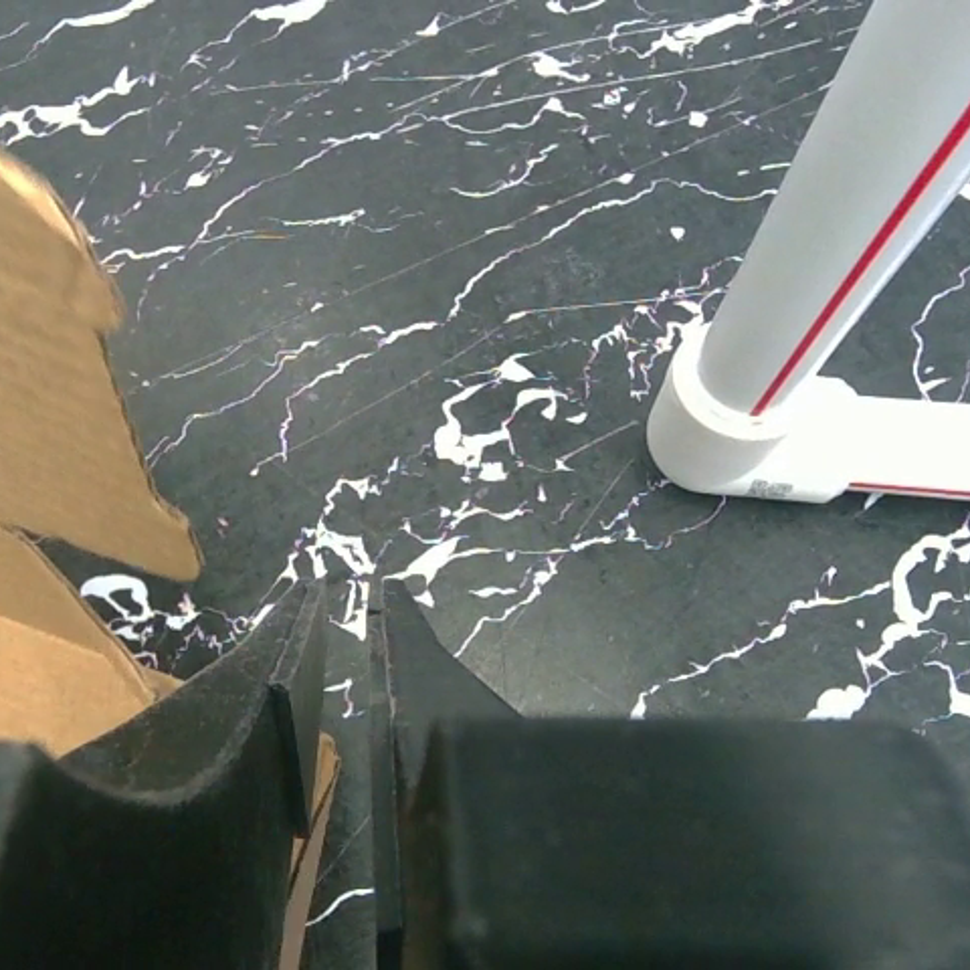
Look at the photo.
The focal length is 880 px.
To line up with the white pipe stand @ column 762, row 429, the gripper must shift right.
In camera coordinates, the white pipe stand has a depth of 8.0 inches.
